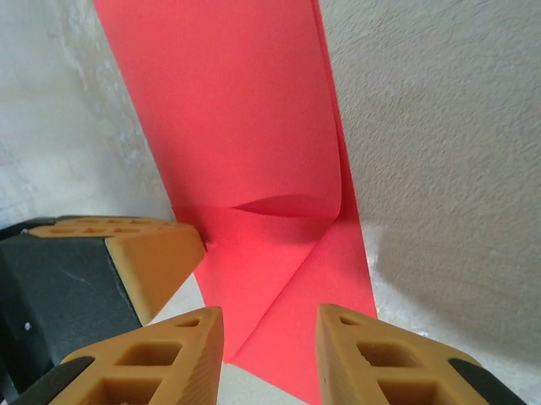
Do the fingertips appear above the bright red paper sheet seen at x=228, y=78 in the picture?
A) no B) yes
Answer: A) no
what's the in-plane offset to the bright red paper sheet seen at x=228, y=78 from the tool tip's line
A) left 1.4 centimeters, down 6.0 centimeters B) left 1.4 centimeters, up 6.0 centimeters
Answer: B) left 1.4 centimeters, up 6.0 centimeters
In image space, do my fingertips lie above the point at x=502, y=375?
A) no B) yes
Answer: B) yes
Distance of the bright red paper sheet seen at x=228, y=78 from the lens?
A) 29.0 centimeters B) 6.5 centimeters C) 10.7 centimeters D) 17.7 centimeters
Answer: C) 10.7 centimeters
